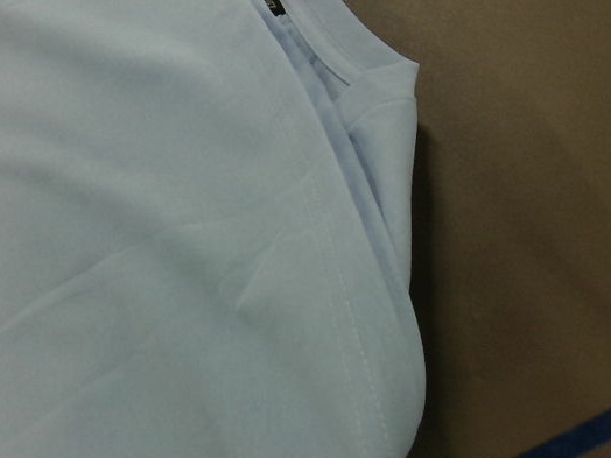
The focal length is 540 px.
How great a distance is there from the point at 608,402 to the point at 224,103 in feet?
0.676

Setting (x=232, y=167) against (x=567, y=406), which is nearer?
(x=567, y=406)

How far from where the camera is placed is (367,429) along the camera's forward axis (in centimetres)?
16.0

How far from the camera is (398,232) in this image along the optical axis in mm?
199

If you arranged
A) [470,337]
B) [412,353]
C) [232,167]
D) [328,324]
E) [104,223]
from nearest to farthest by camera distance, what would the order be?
[412,353], [328,324], [470,337], [232,167], [104,223]

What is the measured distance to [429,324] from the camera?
0.228 m

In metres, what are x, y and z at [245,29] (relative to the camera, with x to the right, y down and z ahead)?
(-0.029, -0.096, 0.260)

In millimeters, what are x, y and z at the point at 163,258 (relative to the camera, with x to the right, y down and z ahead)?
(-66, 14, 254)

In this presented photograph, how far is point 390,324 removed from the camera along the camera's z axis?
0.175 metres

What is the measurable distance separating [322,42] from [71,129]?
0.455 ft

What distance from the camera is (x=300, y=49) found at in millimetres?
249

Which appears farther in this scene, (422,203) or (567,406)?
(422,203)

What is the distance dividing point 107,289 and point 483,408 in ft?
0.582

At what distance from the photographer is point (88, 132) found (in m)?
0.282

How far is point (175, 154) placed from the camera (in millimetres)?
262

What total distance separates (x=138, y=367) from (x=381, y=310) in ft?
0.421

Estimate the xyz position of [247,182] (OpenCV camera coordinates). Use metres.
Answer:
(-0.026, -0.021, 0.243)

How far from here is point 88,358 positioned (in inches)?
10.17

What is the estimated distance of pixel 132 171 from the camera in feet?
0.881

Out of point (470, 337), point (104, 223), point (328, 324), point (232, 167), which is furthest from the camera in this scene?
point (104, 223)

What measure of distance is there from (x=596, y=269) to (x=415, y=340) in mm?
92

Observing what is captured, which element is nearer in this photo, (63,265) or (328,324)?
(328,324)

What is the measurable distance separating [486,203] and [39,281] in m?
0.220
